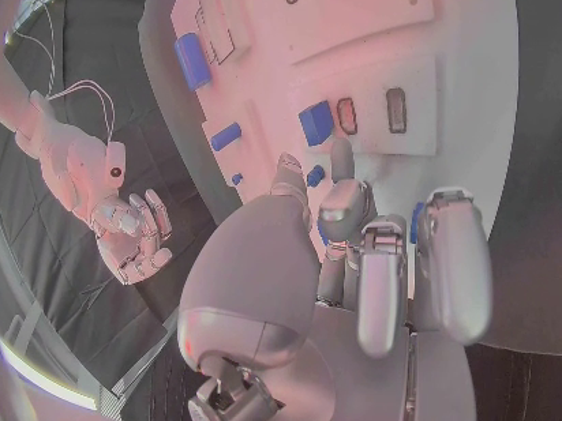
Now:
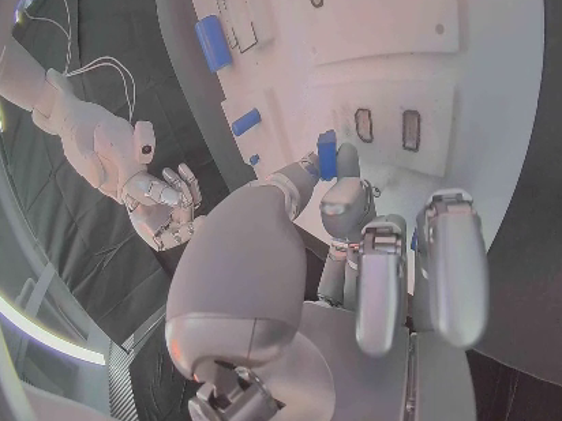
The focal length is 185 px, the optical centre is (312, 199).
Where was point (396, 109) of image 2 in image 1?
[378, 91]
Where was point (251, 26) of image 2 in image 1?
[228, 33]
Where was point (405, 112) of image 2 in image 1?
[388, 92]
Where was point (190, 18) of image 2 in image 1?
[170, 38]
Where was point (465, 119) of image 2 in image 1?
[450, 88]
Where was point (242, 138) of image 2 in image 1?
[222, 154]
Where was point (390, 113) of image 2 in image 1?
[373, 97]
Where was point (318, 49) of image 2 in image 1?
[295, 46]
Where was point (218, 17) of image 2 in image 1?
[197, 33]
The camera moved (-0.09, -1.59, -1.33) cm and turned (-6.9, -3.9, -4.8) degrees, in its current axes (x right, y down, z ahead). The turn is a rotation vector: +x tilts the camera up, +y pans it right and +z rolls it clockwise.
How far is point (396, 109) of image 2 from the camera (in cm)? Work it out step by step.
In image 1: (378, 91)
Lens distortion: too large to triangulate
Estimated depth ≈ 11.0 cm
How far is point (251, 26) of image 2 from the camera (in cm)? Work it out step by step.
In image 1: (228, 33)
Lens distortion: too large to triangulate
Estimated depth ≈ 13.6 cm
